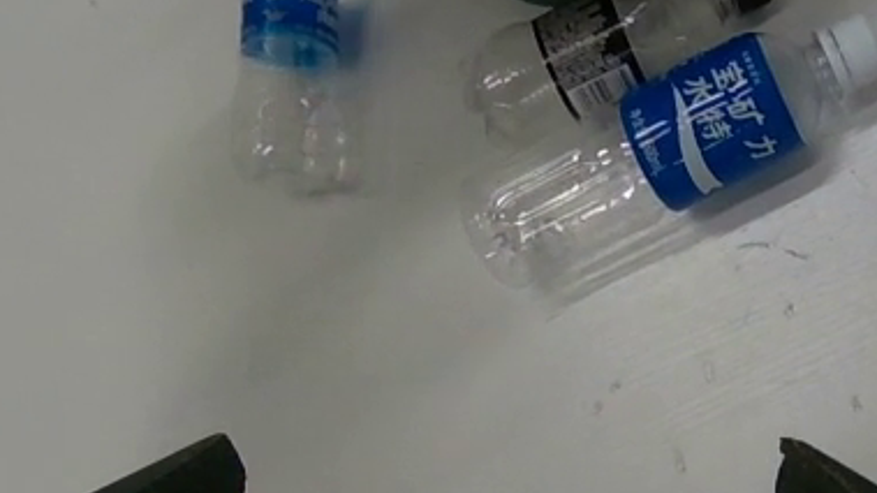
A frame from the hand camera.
**Question:** How far is the bottle at (556, 70) from my fingertips?
**Answer:** 329 mm

